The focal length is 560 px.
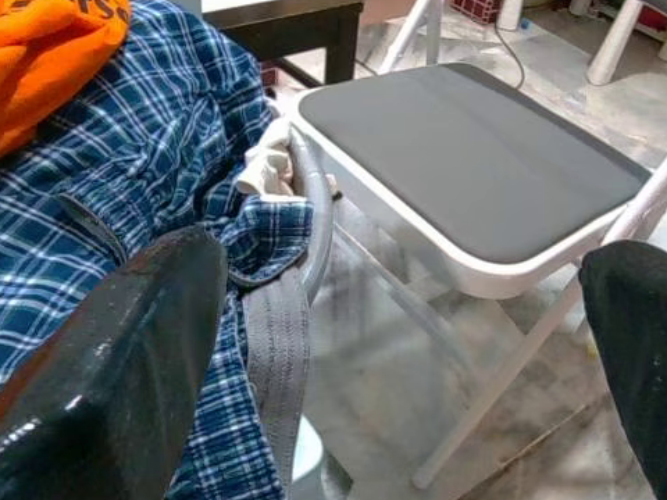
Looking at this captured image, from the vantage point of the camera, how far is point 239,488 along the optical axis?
0.218 meters

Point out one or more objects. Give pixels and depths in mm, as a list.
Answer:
- plaid shirt (84, 232): 259 mm

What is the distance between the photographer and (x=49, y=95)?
0.268 m

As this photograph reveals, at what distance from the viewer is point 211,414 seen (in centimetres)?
22.2

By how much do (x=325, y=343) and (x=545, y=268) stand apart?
0.494m

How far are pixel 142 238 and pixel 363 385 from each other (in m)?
0.721

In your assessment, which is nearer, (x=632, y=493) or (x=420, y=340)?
(x=632, y=493)

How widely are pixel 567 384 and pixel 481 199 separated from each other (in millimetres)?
506

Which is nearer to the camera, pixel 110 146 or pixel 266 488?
pixel 266 488

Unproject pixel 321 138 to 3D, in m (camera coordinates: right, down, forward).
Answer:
(-0.014, -0.135, 0.677)

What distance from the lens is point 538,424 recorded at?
2.974ft

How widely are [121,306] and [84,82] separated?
0.253 m

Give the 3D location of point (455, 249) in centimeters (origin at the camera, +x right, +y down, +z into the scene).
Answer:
(12.4, -0.1, 56.7)

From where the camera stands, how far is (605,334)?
0.304 ft

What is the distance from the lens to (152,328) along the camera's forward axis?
0.236 feet

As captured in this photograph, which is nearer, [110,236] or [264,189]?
[110,236]

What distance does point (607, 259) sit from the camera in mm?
94

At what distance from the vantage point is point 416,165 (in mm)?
651
